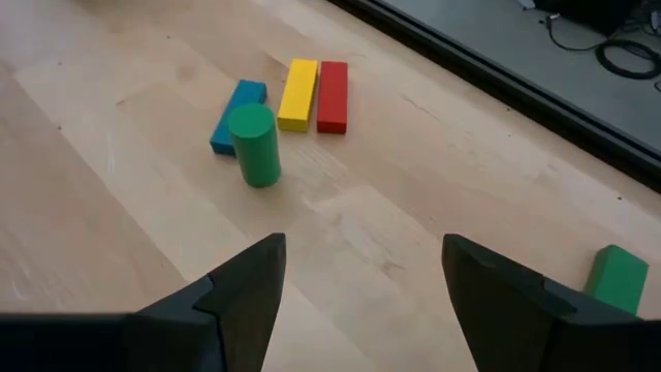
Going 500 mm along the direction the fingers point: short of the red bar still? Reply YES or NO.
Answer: NO
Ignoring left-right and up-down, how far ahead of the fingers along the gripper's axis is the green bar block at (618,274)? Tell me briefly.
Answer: 88 mm along the approach axis.
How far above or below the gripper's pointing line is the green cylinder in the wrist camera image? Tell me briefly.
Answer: It's 21 mm up.
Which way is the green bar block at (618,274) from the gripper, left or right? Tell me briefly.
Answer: Should be right.
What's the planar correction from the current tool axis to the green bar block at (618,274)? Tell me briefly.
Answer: It's 175 mm right and 74 mm down.
